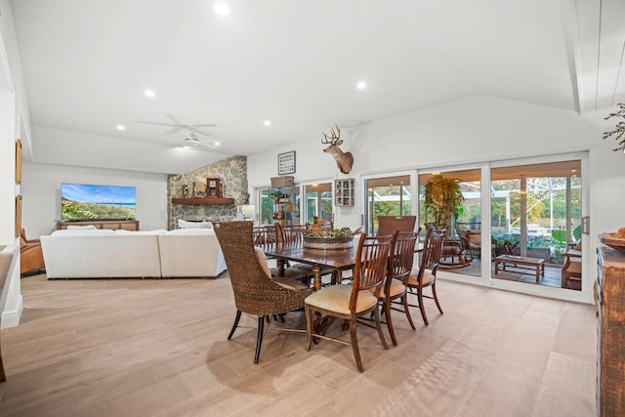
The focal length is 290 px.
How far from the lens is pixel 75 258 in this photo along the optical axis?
4574mm

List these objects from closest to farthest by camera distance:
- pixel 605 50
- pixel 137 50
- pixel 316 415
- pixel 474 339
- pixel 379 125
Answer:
pixel 316 415 < pixel 605 50 < pixel 474 339 < pixel 137 50 < pixel 379 125

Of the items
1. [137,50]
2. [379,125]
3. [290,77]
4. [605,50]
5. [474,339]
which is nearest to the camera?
[605,50]

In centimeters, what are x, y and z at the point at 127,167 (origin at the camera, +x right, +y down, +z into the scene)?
(-487, -108, 759)

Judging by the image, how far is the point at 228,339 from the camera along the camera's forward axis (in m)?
2.54

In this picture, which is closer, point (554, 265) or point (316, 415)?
point (316, 415)

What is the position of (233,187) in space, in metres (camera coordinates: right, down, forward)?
(-2.40, -0.63, 8.81)

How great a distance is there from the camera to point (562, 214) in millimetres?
3768

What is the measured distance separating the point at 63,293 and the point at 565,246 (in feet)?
22.1

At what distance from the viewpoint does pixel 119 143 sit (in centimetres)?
680

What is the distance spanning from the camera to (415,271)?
10.2 ft

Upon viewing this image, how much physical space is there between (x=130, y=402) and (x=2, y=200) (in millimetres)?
2533

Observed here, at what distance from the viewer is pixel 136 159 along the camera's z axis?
7422 millimetres

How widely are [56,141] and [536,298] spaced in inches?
360

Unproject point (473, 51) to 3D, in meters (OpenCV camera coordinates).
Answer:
(1.62, -1.58, 2.90)

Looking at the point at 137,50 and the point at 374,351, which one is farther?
the point at 137,50

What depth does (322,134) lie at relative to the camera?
20.8 feet

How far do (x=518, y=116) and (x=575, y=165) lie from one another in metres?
0.92

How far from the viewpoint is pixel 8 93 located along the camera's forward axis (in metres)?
2.86

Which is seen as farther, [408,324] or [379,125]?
[379,125]

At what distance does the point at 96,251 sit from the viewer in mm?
4602

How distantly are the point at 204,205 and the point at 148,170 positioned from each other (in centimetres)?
176

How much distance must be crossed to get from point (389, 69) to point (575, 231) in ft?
10.2
